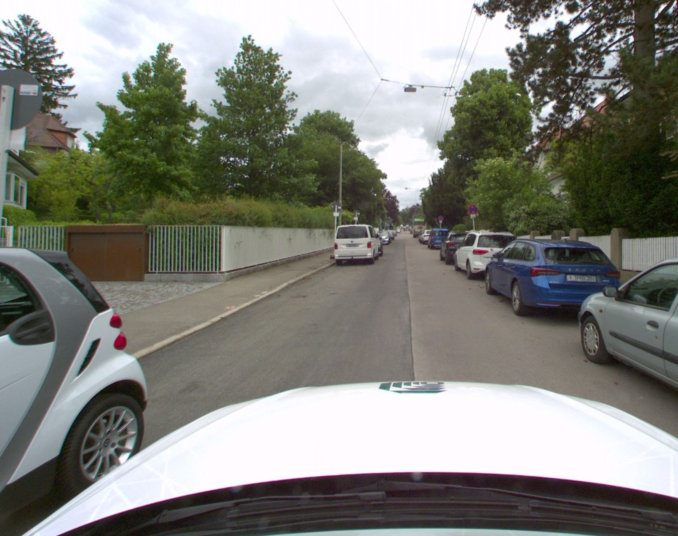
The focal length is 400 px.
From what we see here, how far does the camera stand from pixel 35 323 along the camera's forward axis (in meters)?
2.51

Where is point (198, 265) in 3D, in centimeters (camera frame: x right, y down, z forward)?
(-422, -14, 1331)

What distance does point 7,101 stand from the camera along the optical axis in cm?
432

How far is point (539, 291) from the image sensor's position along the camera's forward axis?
6.43m

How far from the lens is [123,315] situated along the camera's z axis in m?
3.08

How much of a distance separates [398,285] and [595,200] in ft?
20.5

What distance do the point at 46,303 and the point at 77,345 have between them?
1.00ft

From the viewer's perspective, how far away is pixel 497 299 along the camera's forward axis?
29.5 ft

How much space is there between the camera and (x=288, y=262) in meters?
19.5

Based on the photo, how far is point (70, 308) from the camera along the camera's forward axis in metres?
2.72

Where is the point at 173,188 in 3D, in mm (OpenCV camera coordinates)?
(-6837, -3423, 18156)

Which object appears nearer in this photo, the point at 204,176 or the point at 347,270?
the point at 347,270

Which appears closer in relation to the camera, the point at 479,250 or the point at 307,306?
the point at 307,306

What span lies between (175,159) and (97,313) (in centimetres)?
1543

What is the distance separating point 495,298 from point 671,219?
508 cm

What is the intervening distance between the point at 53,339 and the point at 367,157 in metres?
44.3

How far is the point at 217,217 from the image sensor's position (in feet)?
43.2

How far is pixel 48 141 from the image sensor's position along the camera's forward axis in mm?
46225

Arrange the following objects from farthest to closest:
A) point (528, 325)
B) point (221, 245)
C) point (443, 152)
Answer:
point (443, 152) → point (221, 245) → point (528, 325)

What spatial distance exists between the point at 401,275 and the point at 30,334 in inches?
485

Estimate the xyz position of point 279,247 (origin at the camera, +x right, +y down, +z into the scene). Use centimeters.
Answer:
(-251, -97, 1861)

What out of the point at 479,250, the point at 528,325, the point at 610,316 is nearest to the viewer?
the point at 610,316

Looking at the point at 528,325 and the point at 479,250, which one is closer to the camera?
the point at 528,325
